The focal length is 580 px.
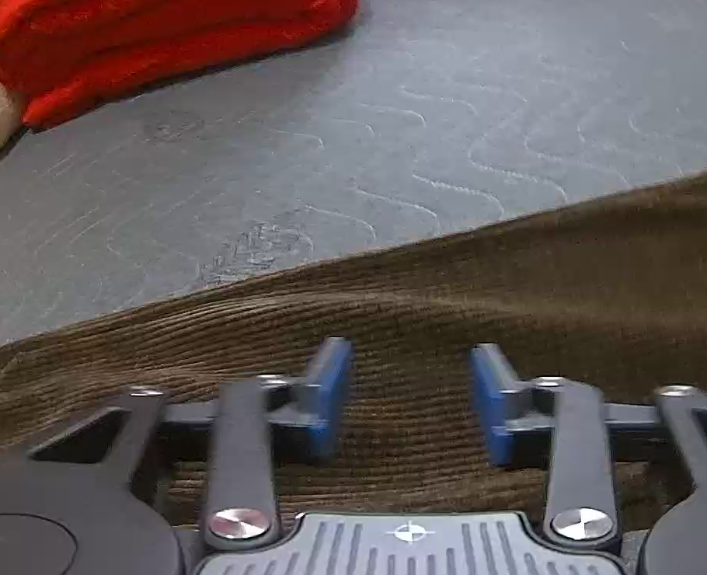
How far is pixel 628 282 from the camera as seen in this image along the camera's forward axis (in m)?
0.361

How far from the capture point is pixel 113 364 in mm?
430

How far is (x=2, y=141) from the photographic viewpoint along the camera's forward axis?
846mm

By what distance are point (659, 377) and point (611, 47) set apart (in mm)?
440

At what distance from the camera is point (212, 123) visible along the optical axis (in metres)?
0.689

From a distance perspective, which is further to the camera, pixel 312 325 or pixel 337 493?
pixel 312 325

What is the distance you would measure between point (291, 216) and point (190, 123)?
0.921ft

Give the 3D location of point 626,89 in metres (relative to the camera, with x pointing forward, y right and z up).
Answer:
(0.515, 0.272, 0.195)

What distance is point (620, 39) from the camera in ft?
1.919

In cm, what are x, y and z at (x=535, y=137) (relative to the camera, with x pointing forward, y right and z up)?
(50.2, 16.5, 13.5)

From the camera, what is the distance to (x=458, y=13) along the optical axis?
72.6cm

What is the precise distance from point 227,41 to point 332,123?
0.276 metres

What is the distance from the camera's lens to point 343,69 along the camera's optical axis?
2.275 feet

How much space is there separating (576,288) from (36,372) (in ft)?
1.393

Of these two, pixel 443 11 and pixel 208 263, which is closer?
pixel 208 263

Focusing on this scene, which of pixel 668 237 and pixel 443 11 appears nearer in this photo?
pixel 668 237

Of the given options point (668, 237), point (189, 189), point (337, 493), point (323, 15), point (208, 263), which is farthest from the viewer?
point (323, 15)

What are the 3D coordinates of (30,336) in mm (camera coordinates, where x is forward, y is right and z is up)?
(462, -286, -50)

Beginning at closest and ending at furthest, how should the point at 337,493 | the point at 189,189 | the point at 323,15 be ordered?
the point at 337,493, the point at 189,189, the point at 323,15

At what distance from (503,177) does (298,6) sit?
0.423m

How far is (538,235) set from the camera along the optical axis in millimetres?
409

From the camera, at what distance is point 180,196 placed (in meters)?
0.594

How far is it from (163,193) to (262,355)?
0.293 metres
